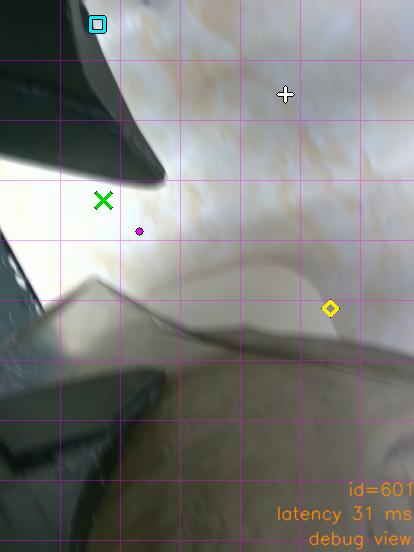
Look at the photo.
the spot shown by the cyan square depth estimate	262 mm
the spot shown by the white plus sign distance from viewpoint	257 mm
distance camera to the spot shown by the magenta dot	310 mm
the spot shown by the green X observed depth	306 mm
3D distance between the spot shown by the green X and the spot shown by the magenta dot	39 mm
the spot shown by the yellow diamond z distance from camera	304 mm
